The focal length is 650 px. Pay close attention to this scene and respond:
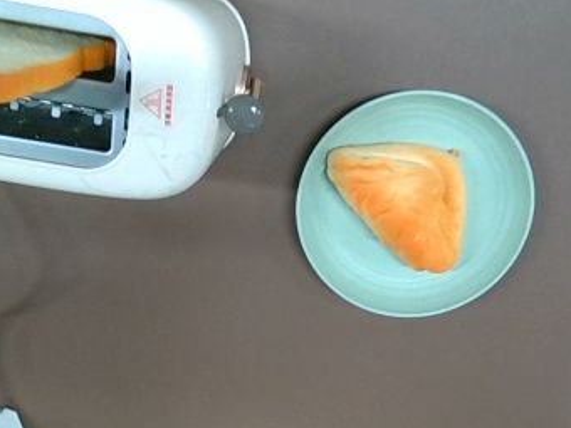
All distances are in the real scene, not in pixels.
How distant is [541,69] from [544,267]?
17.5cm

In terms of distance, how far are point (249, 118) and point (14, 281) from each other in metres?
0.336

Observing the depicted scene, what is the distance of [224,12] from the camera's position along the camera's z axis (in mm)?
482

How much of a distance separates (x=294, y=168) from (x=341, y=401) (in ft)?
0.798

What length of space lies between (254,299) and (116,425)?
210mm

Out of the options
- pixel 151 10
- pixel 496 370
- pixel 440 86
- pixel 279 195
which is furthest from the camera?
pixel 496 370

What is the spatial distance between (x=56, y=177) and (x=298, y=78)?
22.1cm

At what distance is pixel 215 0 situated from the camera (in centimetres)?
49.8

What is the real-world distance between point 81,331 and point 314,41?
349 millimetres

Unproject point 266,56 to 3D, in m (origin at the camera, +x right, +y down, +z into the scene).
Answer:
(-0.015, -0.126, 0.539)

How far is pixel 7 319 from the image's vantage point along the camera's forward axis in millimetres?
626

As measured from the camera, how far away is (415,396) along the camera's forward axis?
630 millimetres

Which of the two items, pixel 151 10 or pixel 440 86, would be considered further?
pixel 440 86

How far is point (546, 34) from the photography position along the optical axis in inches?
20.56

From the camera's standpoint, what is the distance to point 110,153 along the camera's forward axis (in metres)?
0.407

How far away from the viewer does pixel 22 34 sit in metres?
0.395

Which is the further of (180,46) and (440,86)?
(440,86)

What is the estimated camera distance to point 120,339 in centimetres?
62.7

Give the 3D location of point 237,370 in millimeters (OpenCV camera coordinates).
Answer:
(-47, 155, 631)

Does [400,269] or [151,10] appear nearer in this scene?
[151,10]

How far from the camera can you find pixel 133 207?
1.919ft

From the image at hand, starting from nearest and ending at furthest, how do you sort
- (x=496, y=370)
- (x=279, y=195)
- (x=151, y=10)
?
1. (x=151, y=10)
2. (x=279, y=195)
3. (x=496, y=370)

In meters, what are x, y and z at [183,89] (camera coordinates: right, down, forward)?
(-0.059, -0.071, 0.387)
